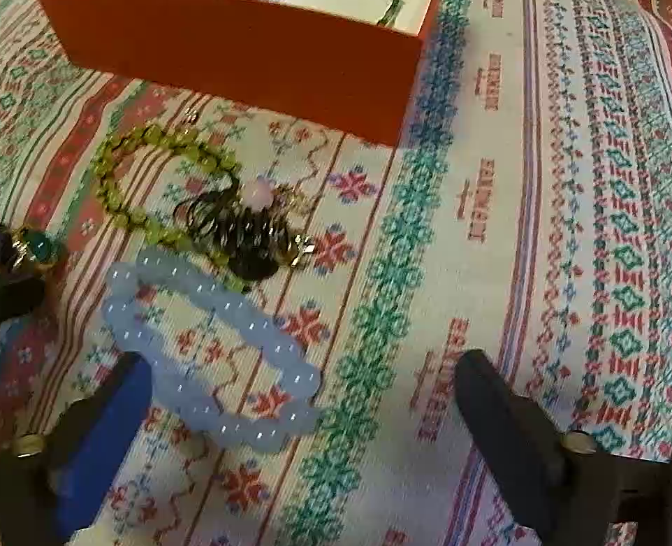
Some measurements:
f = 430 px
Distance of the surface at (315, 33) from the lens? That's 12.5 cm.
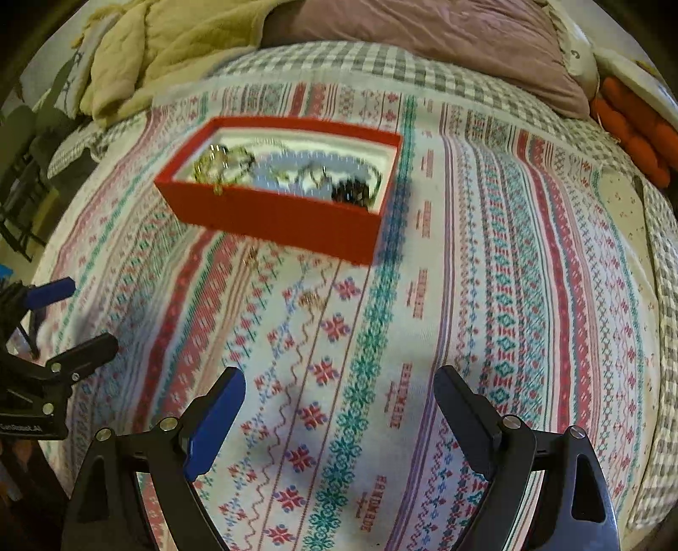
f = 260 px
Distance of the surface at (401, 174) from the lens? That's 22.2 cm.
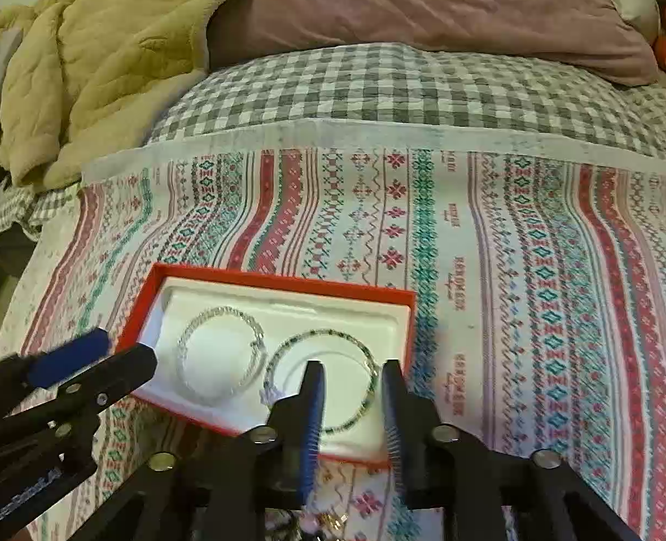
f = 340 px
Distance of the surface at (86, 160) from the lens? That's 36.2 cm.
